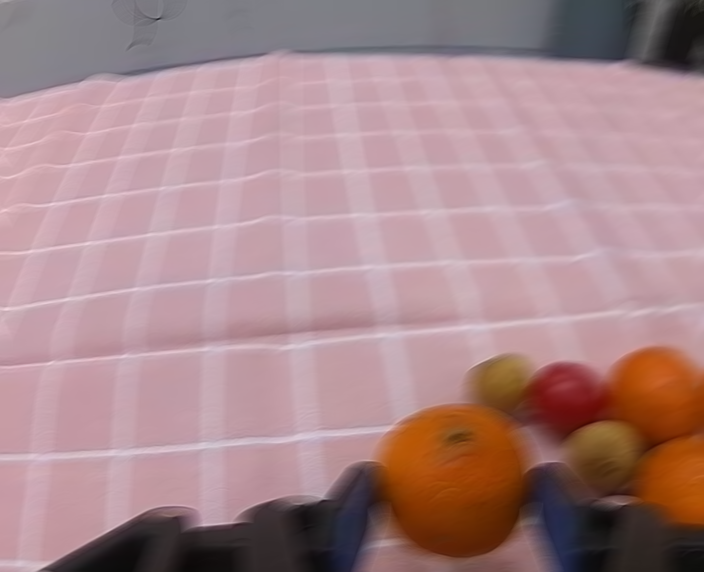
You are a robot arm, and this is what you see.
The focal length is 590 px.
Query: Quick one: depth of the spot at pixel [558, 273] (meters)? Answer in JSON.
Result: {"estimate_m": 0.29}
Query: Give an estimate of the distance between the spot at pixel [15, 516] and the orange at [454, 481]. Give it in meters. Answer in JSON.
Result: {"estimate_m": 0.18}
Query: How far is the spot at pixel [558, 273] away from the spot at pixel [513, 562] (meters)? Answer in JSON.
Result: {"estimate_m": 0.16}
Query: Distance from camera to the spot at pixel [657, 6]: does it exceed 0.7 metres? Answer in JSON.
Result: {"estimate": true}
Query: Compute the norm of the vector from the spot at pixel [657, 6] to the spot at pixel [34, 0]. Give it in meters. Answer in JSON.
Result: {"estimate_m": 1.80}
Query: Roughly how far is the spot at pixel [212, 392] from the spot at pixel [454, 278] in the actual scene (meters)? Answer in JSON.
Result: {"estimate_m": 0.13}
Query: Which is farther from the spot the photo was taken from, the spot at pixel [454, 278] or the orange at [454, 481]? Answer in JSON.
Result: {"estimate": "spot at pixel [454, 278]"}
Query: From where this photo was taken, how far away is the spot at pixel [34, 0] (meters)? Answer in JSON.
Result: {"estimate_m": 1.29}
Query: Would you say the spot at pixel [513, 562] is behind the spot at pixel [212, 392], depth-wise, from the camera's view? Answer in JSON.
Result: {"estimate": false}
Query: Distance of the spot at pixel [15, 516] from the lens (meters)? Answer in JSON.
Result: {"estimate_m": 0.19}
